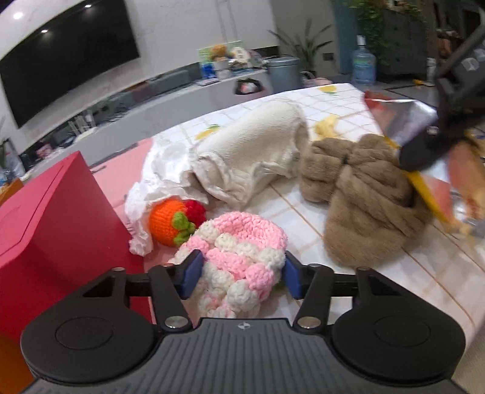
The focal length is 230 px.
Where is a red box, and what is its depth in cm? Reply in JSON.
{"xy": [63, 234], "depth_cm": 8.8}
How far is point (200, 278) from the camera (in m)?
0.129
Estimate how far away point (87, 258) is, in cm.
10.5
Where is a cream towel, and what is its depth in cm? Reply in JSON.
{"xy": [239, 159], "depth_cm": 20.8}
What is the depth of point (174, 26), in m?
1.286
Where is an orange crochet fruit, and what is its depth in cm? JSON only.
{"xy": [162, 230], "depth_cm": 19.0}
